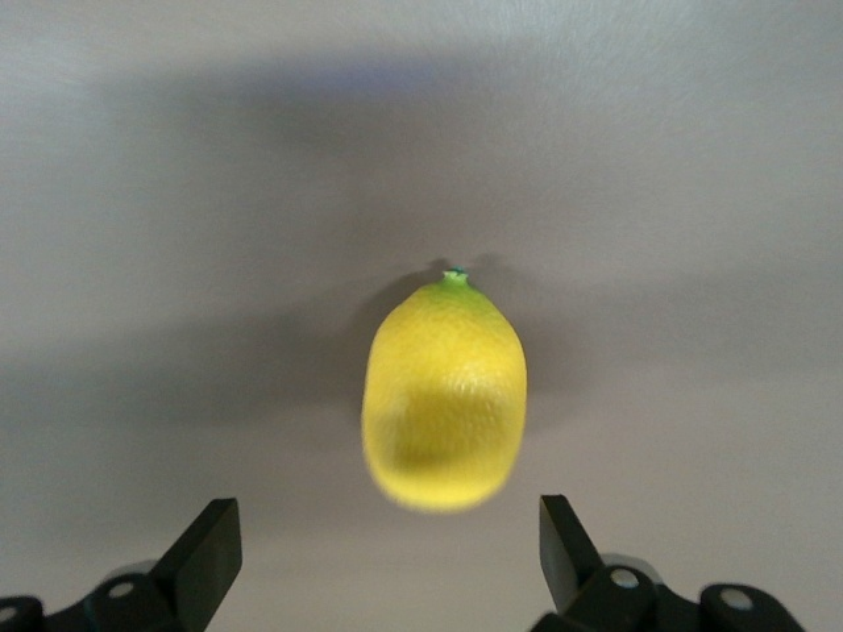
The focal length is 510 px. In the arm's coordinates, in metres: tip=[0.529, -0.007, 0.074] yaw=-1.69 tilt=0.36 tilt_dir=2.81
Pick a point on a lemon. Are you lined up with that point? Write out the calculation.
Lemon: at (443, 394)
Going straight down, the gripper lands at: (395, 478)
Offset right in the picture ≈ 0.016 m
Offset up in the picture ≈ 0.031 m
Picture right, in the arm's axes = (cos(yaw), sin(yaw)) = (cos(-1.69), sin(-1.69)) = (-0.119, -0.993)
Picture up, in the arm's axes = (-sin(yaw), cos(yaw)) = (0.993, -0.119)
Move = offset right × picture right + offset up × picture up = 0.016 × (-0.119, -0.993) + 0.031 × (0.993, -0.119) = (0.029, -0.020) m
Target = tip + move = (0.529, -0.007) + (0.029, -0.020) = (0.558, -0.027) m
Distance to move = √(0.029² + (-0.020)²) = 0.035 m
Lined up (within 0.02 m)? 0.035 ≥ 0.02, so no
